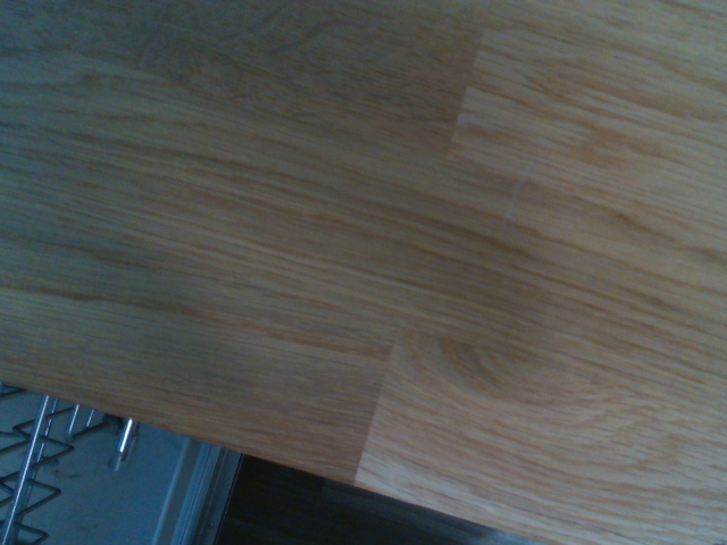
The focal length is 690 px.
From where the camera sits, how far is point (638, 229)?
209 millimetres

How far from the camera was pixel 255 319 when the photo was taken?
0.21 metres

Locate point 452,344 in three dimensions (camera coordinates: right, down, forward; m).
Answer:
(0.027, 0.024, 0.208)

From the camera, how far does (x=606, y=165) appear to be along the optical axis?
0.690 feet

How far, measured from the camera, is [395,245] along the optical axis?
210 mm

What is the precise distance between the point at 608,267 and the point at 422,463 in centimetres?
8.2

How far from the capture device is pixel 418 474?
207mm

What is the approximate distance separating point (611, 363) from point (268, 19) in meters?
0.15

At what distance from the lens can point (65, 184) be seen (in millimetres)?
212

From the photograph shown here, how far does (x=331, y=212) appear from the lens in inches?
8.29

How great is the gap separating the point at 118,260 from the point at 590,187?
145 mm

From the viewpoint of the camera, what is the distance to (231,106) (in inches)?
8.36

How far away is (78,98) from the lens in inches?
8.38

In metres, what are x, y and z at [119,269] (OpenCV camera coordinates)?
(-0.074, 0.001, 0.211)

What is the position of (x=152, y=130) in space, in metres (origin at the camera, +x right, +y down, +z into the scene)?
(-0.065, -0.042, 0.212)

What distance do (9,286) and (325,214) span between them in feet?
0.32

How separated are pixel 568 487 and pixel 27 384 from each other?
0.17 m
